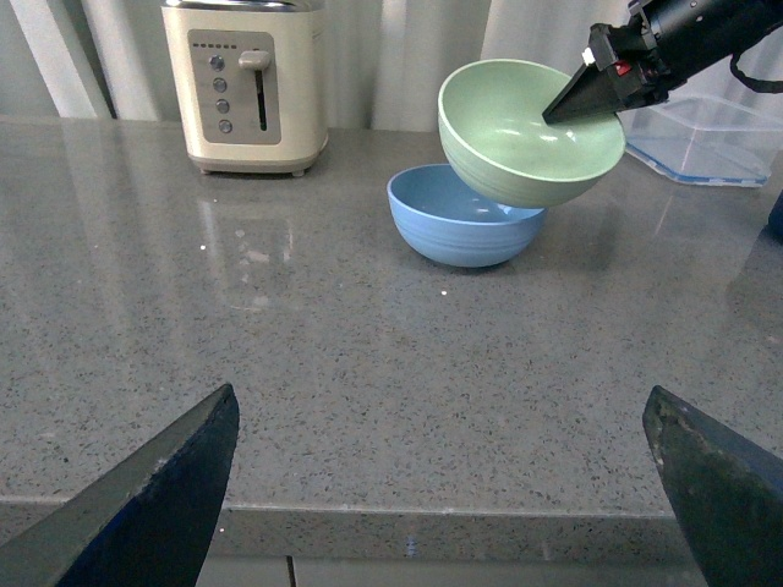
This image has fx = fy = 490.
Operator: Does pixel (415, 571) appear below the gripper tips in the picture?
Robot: yes
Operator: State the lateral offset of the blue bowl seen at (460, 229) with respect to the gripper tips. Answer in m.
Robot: right 0.042 m
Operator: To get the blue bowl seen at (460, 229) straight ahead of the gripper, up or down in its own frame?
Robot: down
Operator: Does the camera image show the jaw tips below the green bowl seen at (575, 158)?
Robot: yes
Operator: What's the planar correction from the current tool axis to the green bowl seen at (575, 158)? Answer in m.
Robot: right 0.143 m / down 0.029 m
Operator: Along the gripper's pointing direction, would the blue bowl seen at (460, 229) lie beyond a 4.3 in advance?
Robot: yes
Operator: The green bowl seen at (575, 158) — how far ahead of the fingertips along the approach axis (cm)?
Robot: approximately 32.6 cm
